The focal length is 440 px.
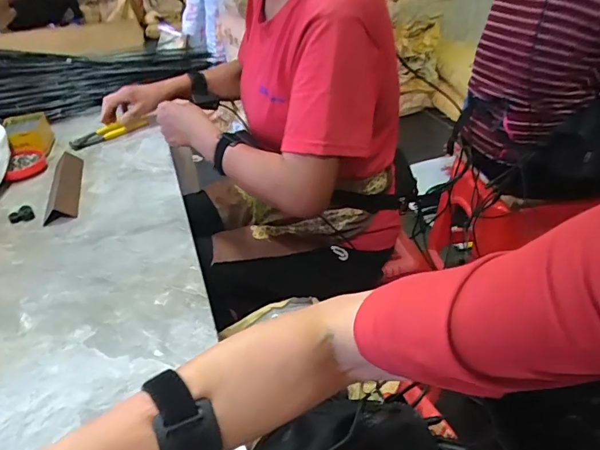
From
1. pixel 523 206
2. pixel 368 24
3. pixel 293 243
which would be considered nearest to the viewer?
pixel 368 24

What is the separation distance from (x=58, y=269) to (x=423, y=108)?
233.7 cm

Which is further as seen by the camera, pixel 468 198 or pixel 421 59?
pixel 421 59

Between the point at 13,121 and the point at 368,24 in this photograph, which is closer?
the point at 368,24

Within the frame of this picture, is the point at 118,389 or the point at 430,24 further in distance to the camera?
the point at 430,24

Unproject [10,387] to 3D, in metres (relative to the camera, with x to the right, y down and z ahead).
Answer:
(-0.289, 0.162, 0.442)

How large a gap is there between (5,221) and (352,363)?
639mm

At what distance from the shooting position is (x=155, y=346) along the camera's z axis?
0.471 metres

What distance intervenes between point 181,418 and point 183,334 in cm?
22.9

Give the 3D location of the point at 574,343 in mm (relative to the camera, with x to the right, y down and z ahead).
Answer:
(132, 57, 213)

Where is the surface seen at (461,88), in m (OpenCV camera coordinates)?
(0.764, -0.645, 2.092)

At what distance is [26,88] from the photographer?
106.0 cm

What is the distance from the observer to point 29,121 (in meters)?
0.889

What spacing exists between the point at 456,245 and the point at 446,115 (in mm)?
1251

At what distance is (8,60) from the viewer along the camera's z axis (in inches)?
42.06

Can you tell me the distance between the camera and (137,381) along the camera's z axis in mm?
440

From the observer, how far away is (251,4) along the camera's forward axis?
0.830 metres

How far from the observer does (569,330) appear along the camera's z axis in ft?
0.692

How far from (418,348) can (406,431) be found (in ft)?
1.106

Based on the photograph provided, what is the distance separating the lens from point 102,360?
0.461m

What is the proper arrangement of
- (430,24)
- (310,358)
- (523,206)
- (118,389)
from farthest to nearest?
1. (430,24)
2. (523,206)
3. (118,389)
4. (310,358)

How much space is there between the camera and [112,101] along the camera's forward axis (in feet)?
3.063

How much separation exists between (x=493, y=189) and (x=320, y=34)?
63.9cm
